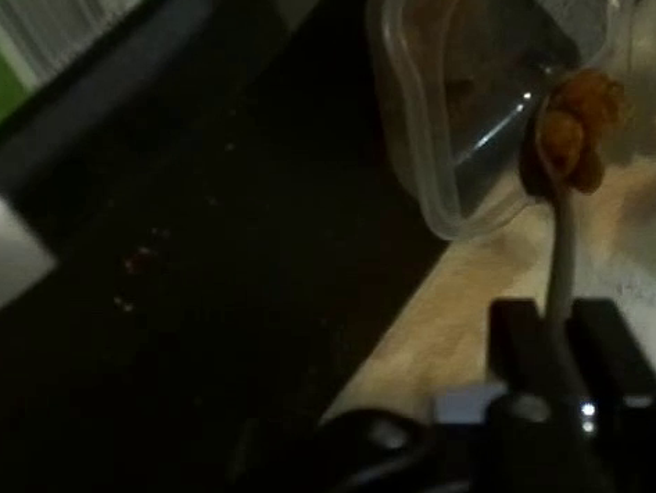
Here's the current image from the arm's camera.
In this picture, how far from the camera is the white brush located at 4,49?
It's about 16.0 centimetres away.

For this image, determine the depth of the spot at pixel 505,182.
Its depth is about 32.8 centimetres.

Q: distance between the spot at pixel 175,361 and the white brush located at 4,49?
My estimate is 12.1 centimetres.

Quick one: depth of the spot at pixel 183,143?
14.7 centimetres from the camera.

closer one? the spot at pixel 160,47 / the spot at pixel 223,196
The spot at pixel 160,47 is closest.

